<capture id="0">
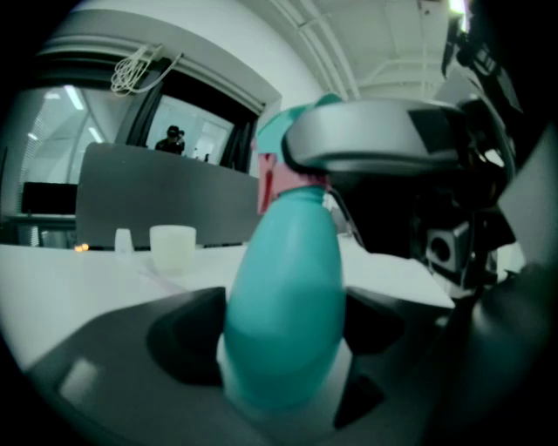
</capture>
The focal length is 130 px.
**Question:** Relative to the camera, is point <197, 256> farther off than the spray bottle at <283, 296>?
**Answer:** Yes.

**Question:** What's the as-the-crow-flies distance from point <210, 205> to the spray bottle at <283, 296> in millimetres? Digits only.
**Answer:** 371

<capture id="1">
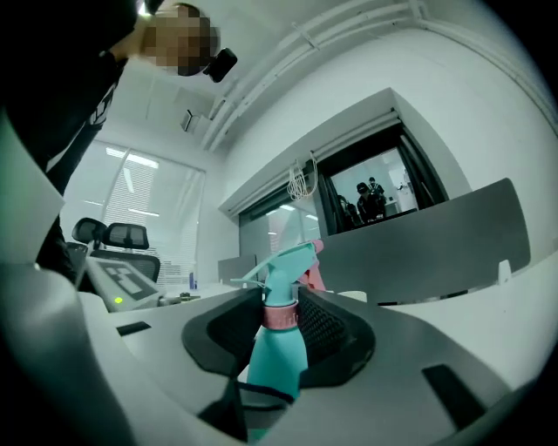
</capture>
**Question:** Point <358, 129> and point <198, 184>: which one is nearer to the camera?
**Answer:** point <358, 129>

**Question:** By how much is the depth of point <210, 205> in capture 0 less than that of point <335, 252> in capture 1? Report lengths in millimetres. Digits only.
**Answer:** 84

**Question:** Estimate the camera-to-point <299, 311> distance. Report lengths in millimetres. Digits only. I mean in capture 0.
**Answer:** 39

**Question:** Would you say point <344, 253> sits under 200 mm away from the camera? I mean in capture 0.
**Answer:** No.

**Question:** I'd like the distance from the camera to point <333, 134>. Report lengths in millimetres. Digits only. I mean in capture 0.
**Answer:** 56

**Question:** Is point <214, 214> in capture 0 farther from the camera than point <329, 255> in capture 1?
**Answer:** No.

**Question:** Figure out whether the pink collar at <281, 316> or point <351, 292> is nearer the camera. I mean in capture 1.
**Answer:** pink collar at <281, 316>

